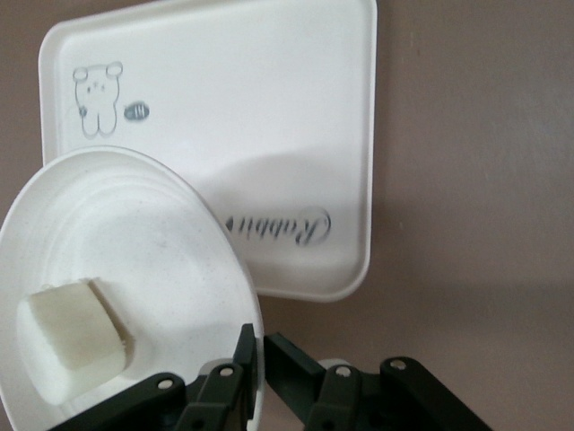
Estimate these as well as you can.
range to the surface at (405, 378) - 4.1 inches
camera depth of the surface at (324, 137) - 9.3 inches
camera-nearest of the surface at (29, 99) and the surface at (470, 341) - the surface at (470, 341)
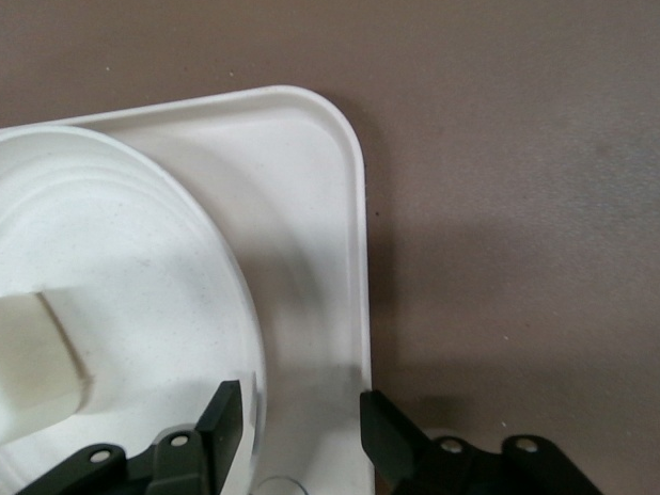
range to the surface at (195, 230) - 6.2 inches
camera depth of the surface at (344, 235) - 5.9 inches
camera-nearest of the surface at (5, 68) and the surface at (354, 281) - the surface at (354, 281)
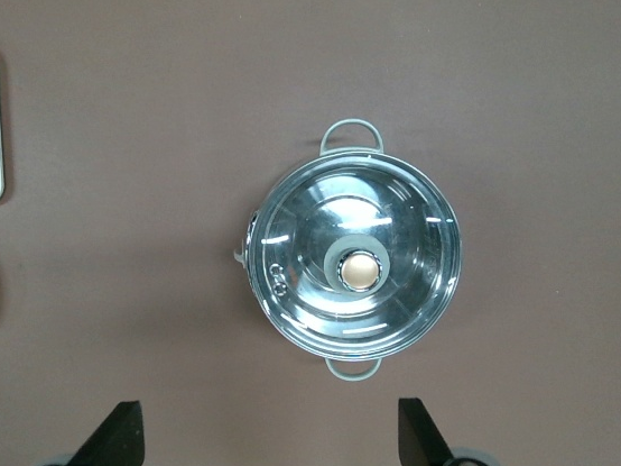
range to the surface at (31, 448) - 25.8 inches
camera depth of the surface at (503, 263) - 24.7 inches
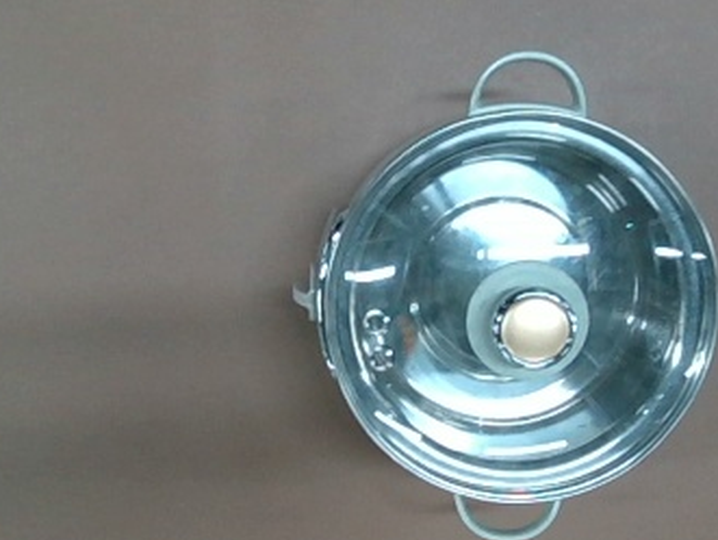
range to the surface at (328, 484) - 25.8 inches
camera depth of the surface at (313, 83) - 24.5 inches
